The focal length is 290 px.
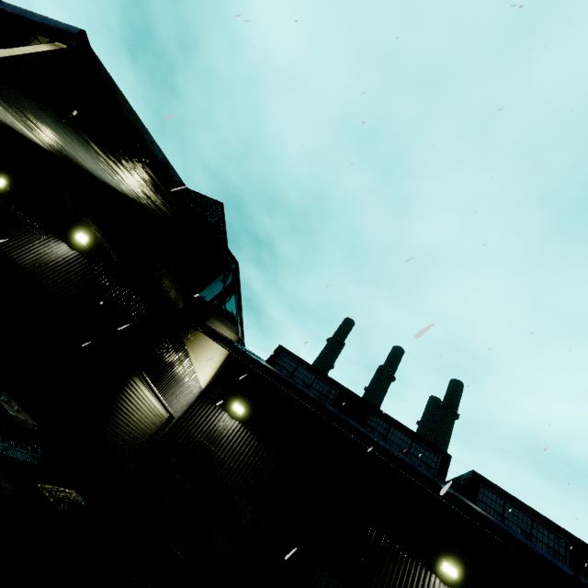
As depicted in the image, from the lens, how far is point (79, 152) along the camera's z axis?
8.62 m

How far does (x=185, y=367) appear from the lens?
1068 cm

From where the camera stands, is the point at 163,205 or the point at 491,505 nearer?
the point at 163,205

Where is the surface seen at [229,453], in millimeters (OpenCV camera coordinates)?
(-2568, 6320, 11656)

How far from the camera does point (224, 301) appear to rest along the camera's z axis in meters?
10.8

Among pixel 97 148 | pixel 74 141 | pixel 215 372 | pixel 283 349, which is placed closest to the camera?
pixel 97 148

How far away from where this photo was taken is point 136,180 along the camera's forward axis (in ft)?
25.1

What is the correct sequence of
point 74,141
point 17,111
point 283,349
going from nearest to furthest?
point 74,141
point 17,111
point 283,349

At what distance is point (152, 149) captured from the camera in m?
5.34

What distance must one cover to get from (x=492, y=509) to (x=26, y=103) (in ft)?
75.8

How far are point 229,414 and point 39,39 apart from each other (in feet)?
39.9

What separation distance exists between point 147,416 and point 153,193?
7694 millimetres

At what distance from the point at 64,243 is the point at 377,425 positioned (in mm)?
16210

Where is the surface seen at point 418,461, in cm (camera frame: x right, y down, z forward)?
(635, 855, 1500)

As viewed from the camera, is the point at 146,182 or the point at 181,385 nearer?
the point at 146,182

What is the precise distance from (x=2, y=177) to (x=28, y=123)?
3931mm

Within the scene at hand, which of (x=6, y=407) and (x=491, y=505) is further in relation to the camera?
(x=491, y=505)

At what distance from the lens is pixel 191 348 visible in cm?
1039

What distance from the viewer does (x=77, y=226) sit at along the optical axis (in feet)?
33.8

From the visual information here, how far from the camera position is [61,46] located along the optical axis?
150 inches

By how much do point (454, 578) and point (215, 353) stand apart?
11454mm

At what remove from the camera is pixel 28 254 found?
9.32 meters

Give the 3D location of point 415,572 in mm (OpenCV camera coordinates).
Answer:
(4118, 9433, 9945)
